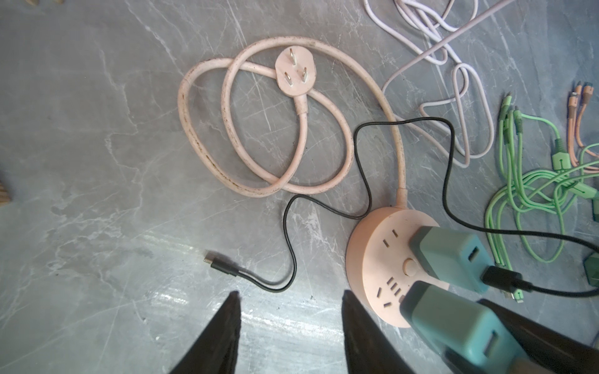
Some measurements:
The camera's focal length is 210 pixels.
Query: Depth of the spot at pixel (138, 127) from the viewer, in centimetres?
Result: around 16.8cm
Query: What depth does the camera see the round pink socket hub located at (376, 256) at, in centimetres?
Result: around 18.6cm
Query: please estimate depth for the spot at pixel (253, 131)
Use centimetres.
Result: around 19.1cm
Query: Please report how much more distance separates the camera from the spot at pixel (467, 46) than from the spot at pixel (236, 110). Use centimetres.
Result: around 7.8cm
Query: If I'm looking through this camera, how far away is the spot at pixel (433, 242), in centimetres?
Result: around 17.4cm
Query: From this vantage point, how far off is the spot at pixel (509, 349), in centimetres?
Result: around 10.1cm
